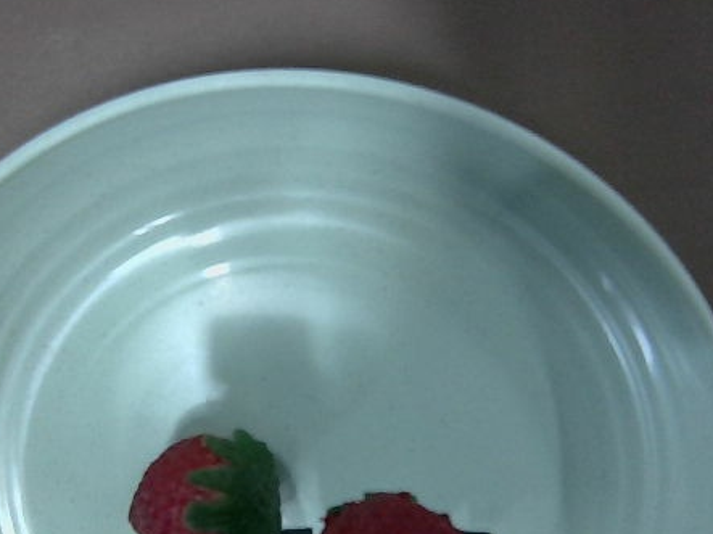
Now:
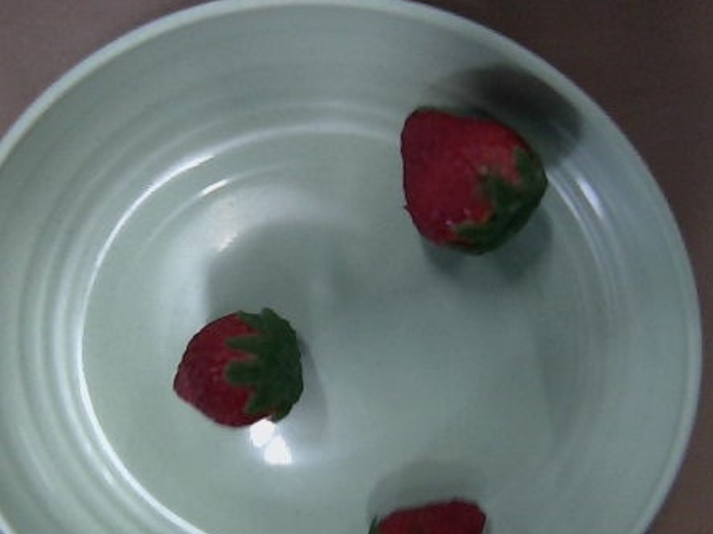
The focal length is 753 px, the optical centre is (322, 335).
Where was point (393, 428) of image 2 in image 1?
out of view
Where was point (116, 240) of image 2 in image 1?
[66, 343]
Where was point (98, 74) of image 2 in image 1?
[43, 158]
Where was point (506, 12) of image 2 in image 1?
[519, 92]
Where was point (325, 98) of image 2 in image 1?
[310, 188]
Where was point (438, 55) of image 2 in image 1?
[441, 142]
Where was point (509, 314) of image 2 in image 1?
[522, 435]
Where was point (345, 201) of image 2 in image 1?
[332, 303]
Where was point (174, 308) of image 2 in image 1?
[133, 420]
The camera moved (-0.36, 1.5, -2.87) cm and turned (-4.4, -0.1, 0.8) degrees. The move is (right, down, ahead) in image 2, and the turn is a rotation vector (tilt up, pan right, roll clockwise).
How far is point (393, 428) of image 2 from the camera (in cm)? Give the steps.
Same point in image 1: out of view, so can't triangulate
Depth by eye ≈ 22.3 cm
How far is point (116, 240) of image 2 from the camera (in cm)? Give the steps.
Same point in image 1: (66, 343)
Lens distortion: small
With the camera's turn undone = (66, 343) rotated by (4.4, 0.1, -0.8) degrees = (67, 289)
Parallax in x = 67 - 116 = -49 px
Pixels from centre = 67 - 322 = -255 px
Depth = (focal length × move right - pixels from centre × move ahead) / parallax = (753 × (-0.36) - (-255) × (-2.87)) / (-49) = (-271.08 - 731.85) / (-49) = -1002.93 / (-49) = 20.5 cm
